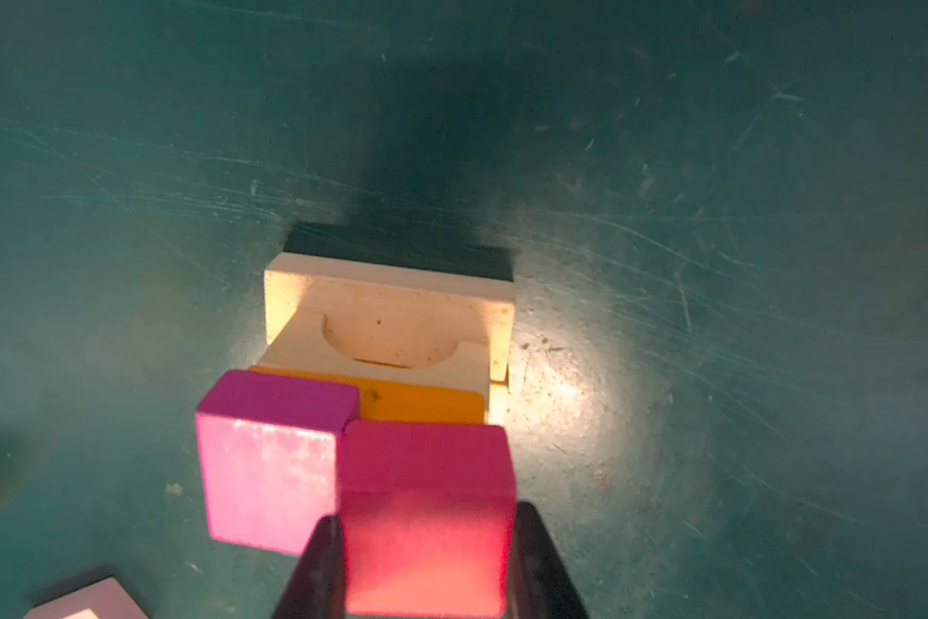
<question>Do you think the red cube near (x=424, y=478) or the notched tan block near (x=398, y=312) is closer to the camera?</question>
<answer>The red cube</answer>
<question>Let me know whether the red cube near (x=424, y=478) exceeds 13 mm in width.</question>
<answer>Yes</answer>
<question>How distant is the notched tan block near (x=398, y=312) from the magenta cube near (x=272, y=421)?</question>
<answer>59 mm</answer>
